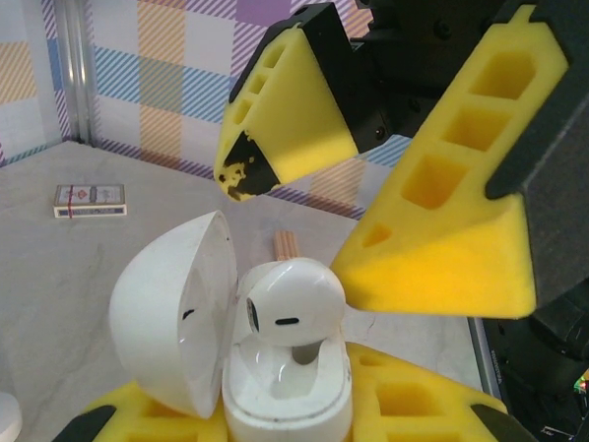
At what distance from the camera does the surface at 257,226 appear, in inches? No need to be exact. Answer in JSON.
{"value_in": 23}

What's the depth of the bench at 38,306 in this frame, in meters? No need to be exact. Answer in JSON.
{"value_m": 0.38}

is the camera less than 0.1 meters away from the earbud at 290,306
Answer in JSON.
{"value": true}

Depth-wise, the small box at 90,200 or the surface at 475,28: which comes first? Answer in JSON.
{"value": "surface at 475,28"}

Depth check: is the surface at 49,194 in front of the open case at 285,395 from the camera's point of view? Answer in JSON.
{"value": false}

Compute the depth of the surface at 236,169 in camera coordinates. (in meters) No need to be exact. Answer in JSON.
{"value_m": 0.14}

